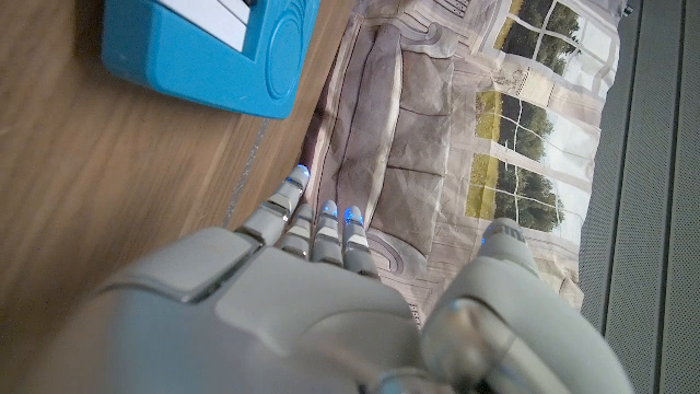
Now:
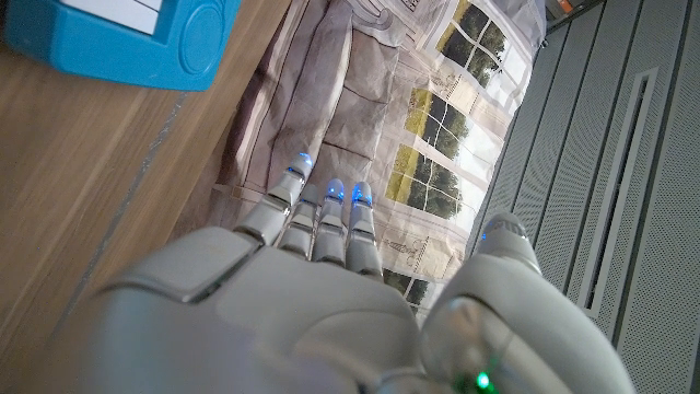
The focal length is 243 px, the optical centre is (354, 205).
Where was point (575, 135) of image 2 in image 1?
[693, 107]
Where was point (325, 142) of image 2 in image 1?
[389, 167]
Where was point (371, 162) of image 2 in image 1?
[443, 179]
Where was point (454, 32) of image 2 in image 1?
[513, 25]
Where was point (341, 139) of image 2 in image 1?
[406, 160]
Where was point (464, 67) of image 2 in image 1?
[532, 58]
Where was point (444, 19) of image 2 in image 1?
[499, 15]
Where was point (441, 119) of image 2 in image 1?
[517, 118]
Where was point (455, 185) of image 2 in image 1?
[550, 190]
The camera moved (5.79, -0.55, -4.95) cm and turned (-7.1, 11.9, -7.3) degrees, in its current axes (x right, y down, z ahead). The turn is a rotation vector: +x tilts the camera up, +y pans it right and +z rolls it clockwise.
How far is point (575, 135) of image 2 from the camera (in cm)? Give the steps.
Match in image 1: (693, 107)
Lens distortion: small, but non-square pixels can throw off triangulation
Depth by eye ≈ 146.0 cm
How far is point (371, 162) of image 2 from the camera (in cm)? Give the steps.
Match in image 1: (443, 179)
Lens distortion: small
Without the rotation = (443, 179) rotated by (7.1, -11.9, 7.3) degrees = (395, 158)
Disparity in x = 395 − 371 = 24 px
Pixels from centre = 395 − 354 = 41 px
Depth = (focal length × move right − pixels from centre × move ahead) ÷ disparity = (243 × 5.79 − 41 × (-4.95)) ÷ 24 = (1406.97 − (-202.95)) ÷ 24 = 1609.92 ÷ 24 = 67.1 cm
